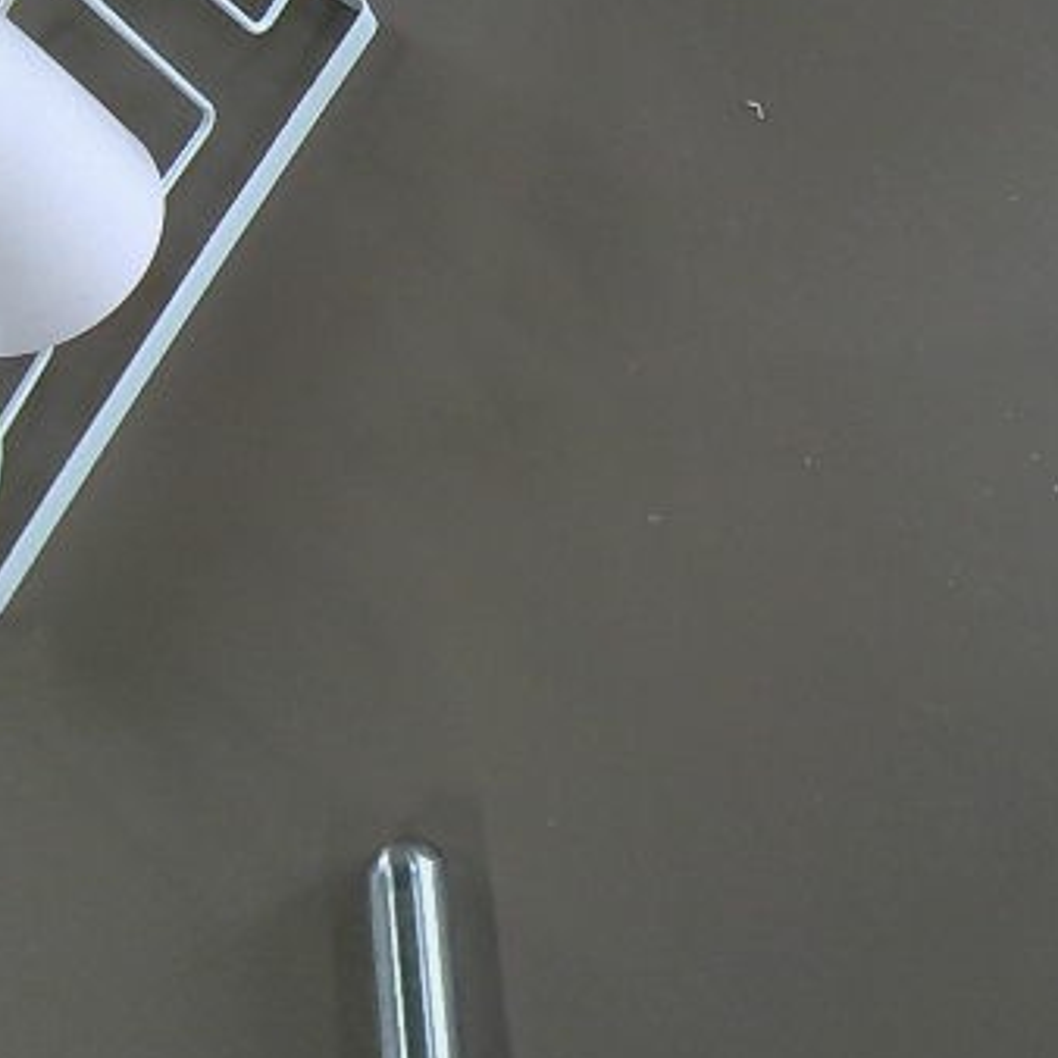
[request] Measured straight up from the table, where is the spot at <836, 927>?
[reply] Approx. 0.0 centimetres
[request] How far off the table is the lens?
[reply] Approx. 45.5 centimetres
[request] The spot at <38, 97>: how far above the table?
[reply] Approx. 13.7 centimetres
